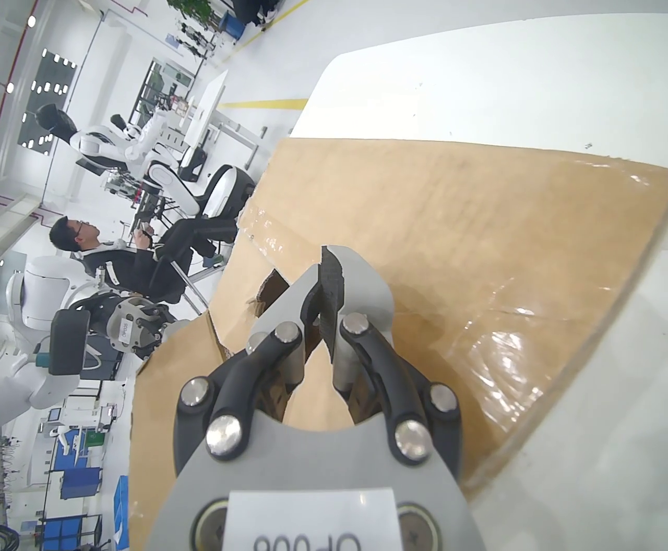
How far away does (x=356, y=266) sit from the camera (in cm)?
10.5

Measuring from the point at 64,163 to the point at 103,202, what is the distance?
112.4 centimetres

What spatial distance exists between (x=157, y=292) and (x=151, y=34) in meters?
6.541

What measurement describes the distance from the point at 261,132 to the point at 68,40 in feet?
19.253

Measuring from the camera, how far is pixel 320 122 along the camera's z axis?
1.851ft

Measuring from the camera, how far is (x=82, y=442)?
3.931 m

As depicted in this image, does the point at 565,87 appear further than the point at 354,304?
Yes

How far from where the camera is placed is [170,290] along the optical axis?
5.945 ft

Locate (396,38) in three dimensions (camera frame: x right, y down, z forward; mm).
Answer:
(433, -1360, 1429)

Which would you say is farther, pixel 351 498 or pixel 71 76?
pixel 71 76

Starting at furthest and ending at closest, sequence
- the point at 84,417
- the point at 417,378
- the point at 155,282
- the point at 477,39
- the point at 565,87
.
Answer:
the point at 84,417
the point at 155,282
the point at 477,39
the point at 565,87
the point at 417,378

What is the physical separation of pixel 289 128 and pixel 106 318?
7.279ft

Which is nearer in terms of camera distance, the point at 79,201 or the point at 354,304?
the point at 354,304

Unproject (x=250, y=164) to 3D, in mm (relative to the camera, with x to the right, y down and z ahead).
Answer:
(-799, -1049, 2645)

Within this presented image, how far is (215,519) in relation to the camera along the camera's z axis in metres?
0.043

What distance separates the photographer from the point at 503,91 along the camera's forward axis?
0.880ft

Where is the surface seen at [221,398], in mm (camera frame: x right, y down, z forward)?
(-27, 35, 63)

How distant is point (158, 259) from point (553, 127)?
6.832 ft

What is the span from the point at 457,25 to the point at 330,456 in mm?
1735

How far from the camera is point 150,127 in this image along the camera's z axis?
1.633 meters

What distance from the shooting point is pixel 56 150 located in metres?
4.780

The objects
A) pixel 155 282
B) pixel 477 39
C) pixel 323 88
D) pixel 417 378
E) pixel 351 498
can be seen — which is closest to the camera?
pixel 351 498

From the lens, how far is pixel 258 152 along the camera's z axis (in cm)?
257.0
